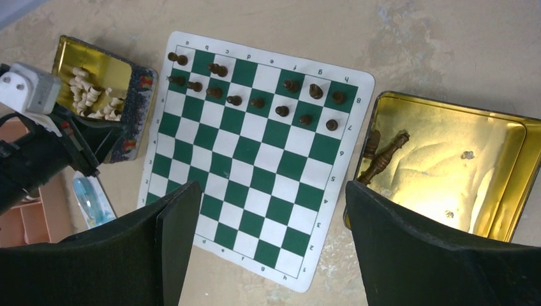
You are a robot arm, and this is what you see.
Question: From the fingertips, how far forward (along the gripper axis) is the gold tin seen at (x=459, y=174) in centimetres? Format: JSON
Answer: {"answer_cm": 11.2}

Question: How far ahead, along the approach direction, is the board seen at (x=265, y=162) from the gripper fingers in centimetres? Format: JSON
Answer: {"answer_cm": 17.3}

Question: Left/right offset of the board with respect to the end effector in centimetres? Format: JSON Count right as positive.
Answer: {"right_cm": -1.3}

Question: Sideways, where's the gold tin seen at (x=459, y=174) compared to the fingertips in centimetres? Format: JSON Use signs: + is right.
Answer: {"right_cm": 22.7}

